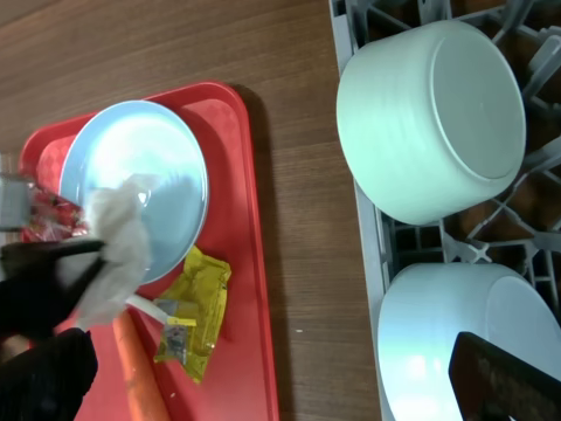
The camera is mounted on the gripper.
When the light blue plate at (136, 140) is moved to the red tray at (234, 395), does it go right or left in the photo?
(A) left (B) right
(B) right
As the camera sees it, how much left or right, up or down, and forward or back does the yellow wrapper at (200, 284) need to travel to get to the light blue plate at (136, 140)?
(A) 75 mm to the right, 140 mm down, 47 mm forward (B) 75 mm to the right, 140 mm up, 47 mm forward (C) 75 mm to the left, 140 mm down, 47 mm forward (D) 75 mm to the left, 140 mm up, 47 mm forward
(D) 75 mm to the left, 140 mm up, 47 mm forward
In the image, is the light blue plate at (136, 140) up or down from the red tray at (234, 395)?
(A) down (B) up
(B) up
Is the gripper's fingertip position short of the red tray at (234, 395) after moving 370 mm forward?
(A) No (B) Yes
(A) No
